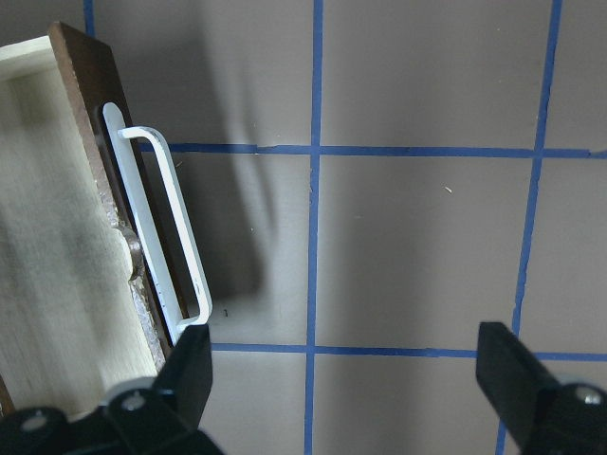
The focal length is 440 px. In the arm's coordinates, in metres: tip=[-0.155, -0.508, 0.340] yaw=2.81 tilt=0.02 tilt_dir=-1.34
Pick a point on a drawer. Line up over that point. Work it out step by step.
Drawer: at (82, 327)
Spot straight below the gripper: (332, 204)
Error right in the picture ~ -0.229 m
Error up in the picture ~ -0.095 m
Picture right, in the arm's axes = (cos(yaw), sin(yaw)) = (cos(2.81), sin(2.81)) = (-0.946, 0.326)
Picture up, in the arm's axes = (-sin(yaw), cos(yaw)) = (-0.326, -0.946)
Move = error right * picture right + error up * picture up = -0.229 * (-0.946, 0.326) + (-0.095) * (-0.326, -0.946) = (0.248, 0.015) m
New position = tip + move = (-0.155, -0.508) + (0.248, 0.015) = (0.093, -0.493) m
Length of the move = sqrt(0.248**2 + 0.015**2) = 0.248 m
Already lined up (within 0.02 m)? 0.248 >= 0.02, so no
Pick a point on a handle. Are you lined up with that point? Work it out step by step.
Handle: at (120, 135)
Spot straight below the gripper: (332, 204)
Error right in the picture ~ -0.157 m
Error up in the picture ~ 0.075 m
Picture right, in the arm's axes = (cos(yaw), sin(yaw)) = (cos(2.81), sin(2.81)) = (-0.946, 0.326)
Picture up, in the arm's axes = (-sin(yaw), cos(yaw)) = (-0.326, -0.946)
Move = error right * picture right + error up * picture up = -0.157 * (-0.946, 0.326) + 0.075 * (-0.326, -0.946) = (0.124, -0.122) m
New position = tip + move = (-0.155, -0.508) + (0.124, -0.122) = (-0.031, -0.630) m
Length of the move = sqrt(0.124**2 + (-0.122)**2) = 0.174 m
Lined up (within 0.02 m)? 0.174 >= 0.02, so no
